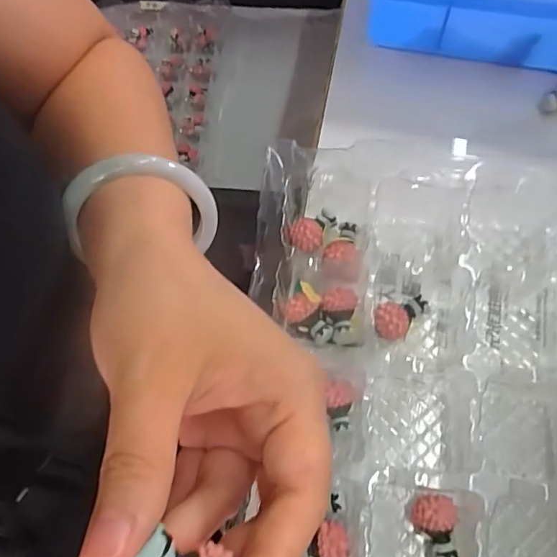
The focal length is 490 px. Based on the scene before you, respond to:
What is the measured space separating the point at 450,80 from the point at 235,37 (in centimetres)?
52.0

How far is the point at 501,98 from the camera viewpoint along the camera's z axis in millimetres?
334

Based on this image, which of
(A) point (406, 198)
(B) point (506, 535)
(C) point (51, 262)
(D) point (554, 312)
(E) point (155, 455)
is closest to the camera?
(E) point (155, 455)

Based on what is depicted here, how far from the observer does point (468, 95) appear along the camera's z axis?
34.1 centimetres

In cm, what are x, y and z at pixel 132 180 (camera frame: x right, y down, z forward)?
(-5.8, -3.8, 19.2)

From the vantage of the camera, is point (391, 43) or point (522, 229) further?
point (391, 43)

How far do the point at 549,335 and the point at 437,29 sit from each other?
0.660ft

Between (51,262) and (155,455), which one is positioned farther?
(51,262)

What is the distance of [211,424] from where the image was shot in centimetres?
16.0

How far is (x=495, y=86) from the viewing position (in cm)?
33.8

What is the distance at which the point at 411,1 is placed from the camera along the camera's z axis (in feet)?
0.978

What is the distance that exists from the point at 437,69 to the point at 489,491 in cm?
27.4

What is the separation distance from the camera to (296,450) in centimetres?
13.0

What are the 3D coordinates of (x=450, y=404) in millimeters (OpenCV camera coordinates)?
(88, 66, 256)

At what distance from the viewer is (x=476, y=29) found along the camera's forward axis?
1.033ft

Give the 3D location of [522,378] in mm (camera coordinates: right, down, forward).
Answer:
(126, 52, 258)

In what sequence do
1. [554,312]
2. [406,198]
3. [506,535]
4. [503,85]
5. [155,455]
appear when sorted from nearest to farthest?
[155,455]
[506,535]
[554,312]
[406,198]
[503,85]

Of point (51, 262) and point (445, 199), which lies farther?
point (445, 199)

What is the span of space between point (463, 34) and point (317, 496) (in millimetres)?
307

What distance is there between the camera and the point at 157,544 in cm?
11.0

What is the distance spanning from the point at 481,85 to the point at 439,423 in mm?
228

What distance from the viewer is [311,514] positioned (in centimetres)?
12.4

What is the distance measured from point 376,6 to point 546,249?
0.179 m
